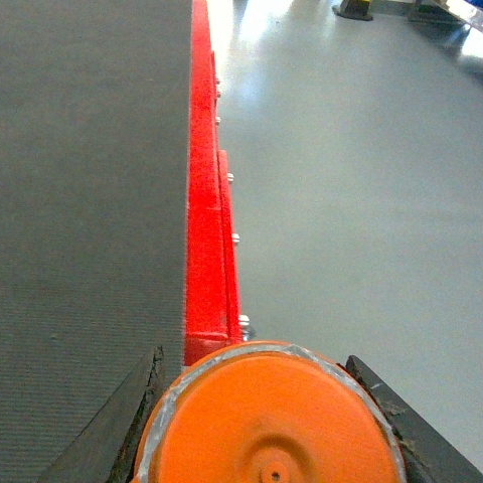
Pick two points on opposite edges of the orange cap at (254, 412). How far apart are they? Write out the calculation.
Physical size ≈ 4.0 cm
Endpoints: (153, 412), (382, 412)
Size in the image = 382 − 153 = 229 px
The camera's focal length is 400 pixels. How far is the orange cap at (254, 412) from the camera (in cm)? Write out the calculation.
Depth = focal length × physical size ÷ size in the image = 400 × 4.0 ÷ 229 = 7.0 cm
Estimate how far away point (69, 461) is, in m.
0.063
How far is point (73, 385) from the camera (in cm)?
23.9
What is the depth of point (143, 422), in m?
0.069
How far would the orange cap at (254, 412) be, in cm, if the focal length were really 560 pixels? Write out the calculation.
Depth = focal length × physical size ÷ size in the image = 560 × 4.0 ÷ 229 = 9.8 cm
